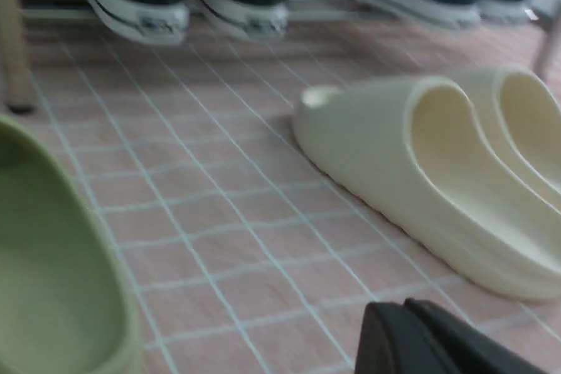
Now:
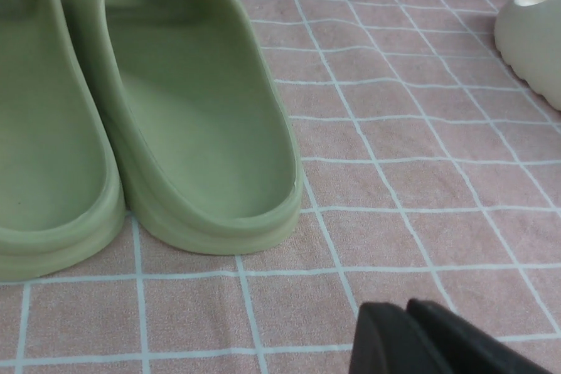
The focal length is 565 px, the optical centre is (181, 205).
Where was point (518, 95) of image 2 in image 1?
[323, 187]
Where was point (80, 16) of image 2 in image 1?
out of view
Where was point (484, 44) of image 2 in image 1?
[288, 143]
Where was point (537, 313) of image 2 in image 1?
out of view
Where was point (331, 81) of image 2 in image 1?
[158, 201]
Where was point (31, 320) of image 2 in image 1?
out of view
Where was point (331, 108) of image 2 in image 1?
[162, 228]
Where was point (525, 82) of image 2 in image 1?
[327, 175]
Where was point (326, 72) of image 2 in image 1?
[152, 192]
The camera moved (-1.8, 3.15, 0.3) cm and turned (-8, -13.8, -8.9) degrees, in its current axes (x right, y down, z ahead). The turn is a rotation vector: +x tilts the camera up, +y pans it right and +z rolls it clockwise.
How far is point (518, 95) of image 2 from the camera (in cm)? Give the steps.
Same point in image 1: (323, 187)
Lens distortion: small
Corrected for the turn = (323, 187) rotated by (8, 13.8, 8.9) degrees = (491, 138)
Disparity in y = 138 - 95 = 43 px
Pixels from centre = 138 - 205 = -67 px
Depth = (focal length · move down - pixels from centre · move ahead) / disparity = (565 · 3.15 - (-67) · 0.3) / 43 = (1779.75 - (-20.1)) / 43 = 1799.85 / 43 = 41.9 cm
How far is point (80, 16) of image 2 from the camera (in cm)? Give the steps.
Same point in image 1: out of view, so can't triangulate
Estimated depth ≈ 30.0 cm
